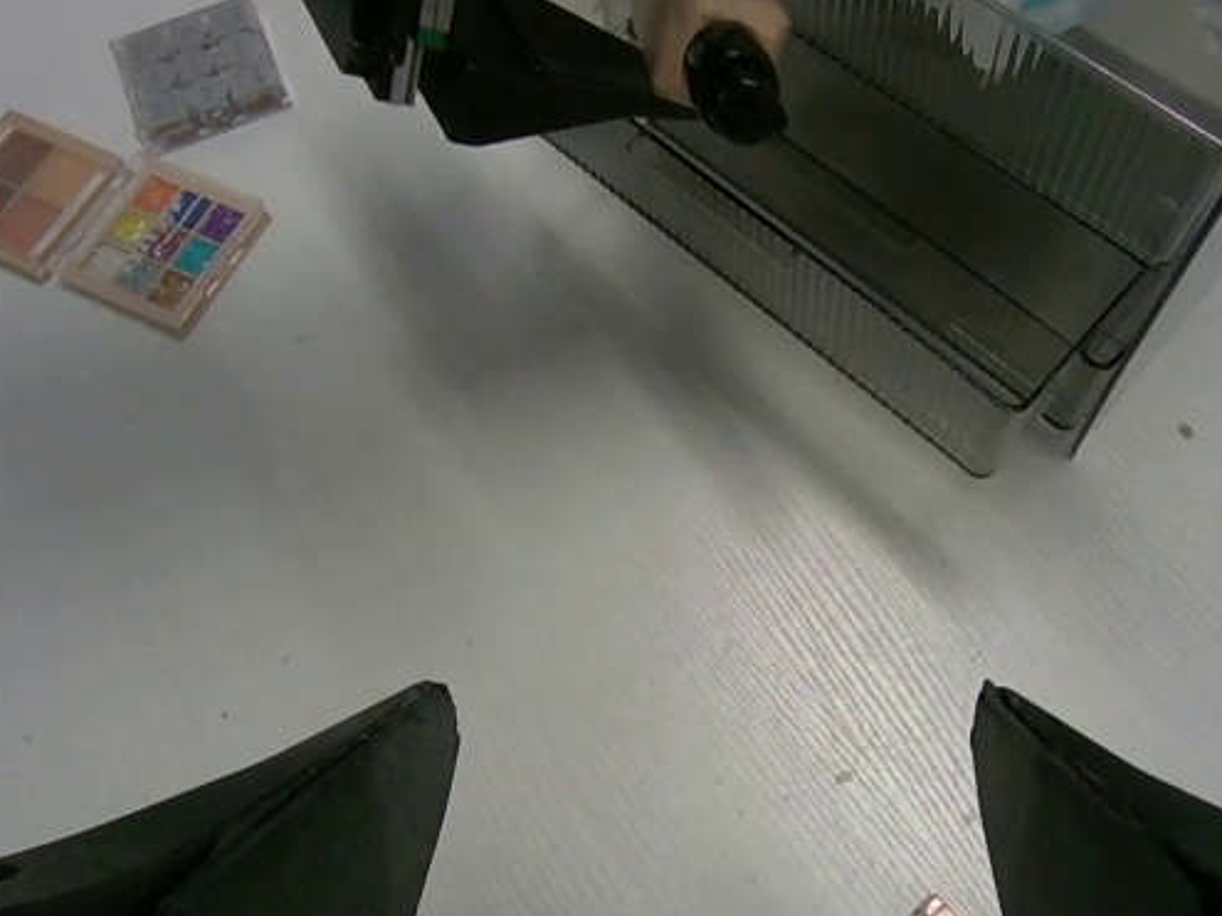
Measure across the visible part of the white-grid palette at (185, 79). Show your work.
Real size ~ 7.5 cm
Opposite edges: (126, 102), (269, 48)
Apparent size = sqrt((269 - 126)**2 + (102 - 48)**2) = 153 px
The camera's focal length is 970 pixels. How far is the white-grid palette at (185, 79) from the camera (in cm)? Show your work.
Distance = focal length * real size / apparent size = 970 * 7.5 / 153 = 47.5 cm
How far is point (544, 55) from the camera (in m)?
0.26
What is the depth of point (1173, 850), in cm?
8.5
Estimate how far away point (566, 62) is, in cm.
26.1
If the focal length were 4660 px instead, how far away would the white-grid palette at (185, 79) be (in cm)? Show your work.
Distance = focal length * real size / apparent size = 4660 * 7.5 / 153 = 228.4 cm
